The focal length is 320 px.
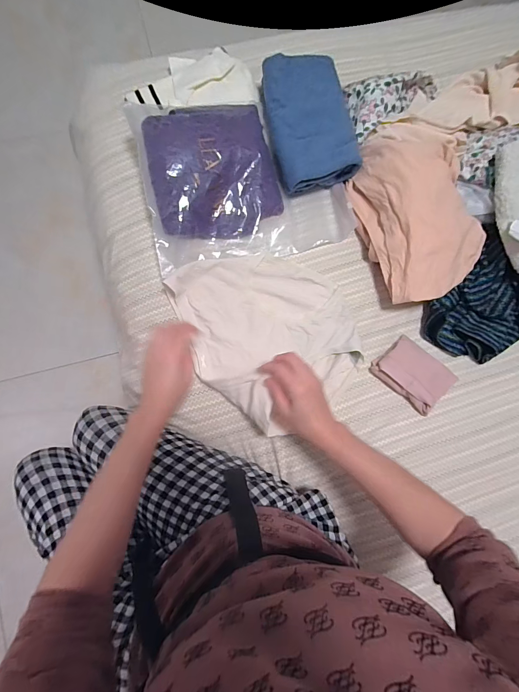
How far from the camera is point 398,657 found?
211 mm

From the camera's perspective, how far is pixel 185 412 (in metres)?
0.579

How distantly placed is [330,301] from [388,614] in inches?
18.34

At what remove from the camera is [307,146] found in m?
0.576

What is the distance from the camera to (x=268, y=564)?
1.181ft

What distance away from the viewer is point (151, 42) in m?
1.157

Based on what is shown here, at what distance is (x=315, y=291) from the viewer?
60.2 centimetres

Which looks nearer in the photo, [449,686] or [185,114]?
[449,686]

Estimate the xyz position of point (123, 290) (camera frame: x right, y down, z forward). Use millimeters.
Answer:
(-256, -104, 609)

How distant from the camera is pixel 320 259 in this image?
24.47 inches

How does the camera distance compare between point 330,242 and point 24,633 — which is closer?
point 24,633

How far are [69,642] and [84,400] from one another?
0.775 m

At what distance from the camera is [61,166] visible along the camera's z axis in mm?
1108

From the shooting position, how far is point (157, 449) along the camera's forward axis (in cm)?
52.3

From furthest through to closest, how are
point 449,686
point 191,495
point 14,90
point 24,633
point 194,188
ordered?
point 14,90 → point 194,188 → point 191,495 → point 24,633 → point 449,686

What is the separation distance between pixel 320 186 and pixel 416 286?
26.7 centimetres

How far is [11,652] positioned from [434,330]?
684 mm

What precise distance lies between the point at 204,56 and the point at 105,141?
0.251 metres

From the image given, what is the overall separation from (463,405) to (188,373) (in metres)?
0.505

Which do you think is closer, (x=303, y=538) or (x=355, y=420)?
(x=303, y=538)

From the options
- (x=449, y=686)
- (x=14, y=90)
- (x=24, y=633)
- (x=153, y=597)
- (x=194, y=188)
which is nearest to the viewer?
(x=449, y=686)

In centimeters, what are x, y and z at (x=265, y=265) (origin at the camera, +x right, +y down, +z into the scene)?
(1.1, -14.7, 59.2)

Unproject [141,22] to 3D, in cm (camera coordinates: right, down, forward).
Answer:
(-42.7, -116.8, 117.1)
